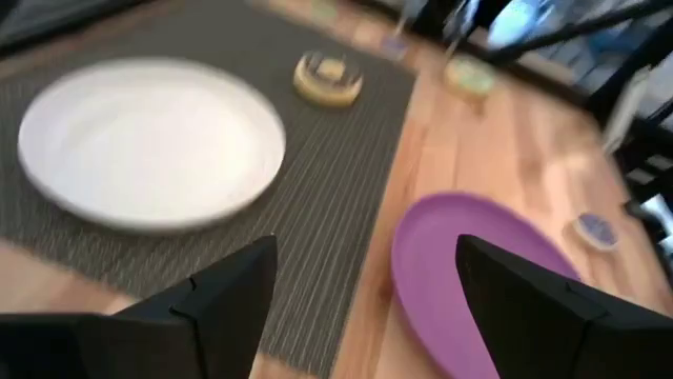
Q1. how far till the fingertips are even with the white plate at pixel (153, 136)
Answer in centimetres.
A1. Approx. 19.8 centimetres.

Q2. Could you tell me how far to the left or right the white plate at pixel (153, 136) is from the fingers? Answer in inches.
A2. Roughly 6.8 inches left.

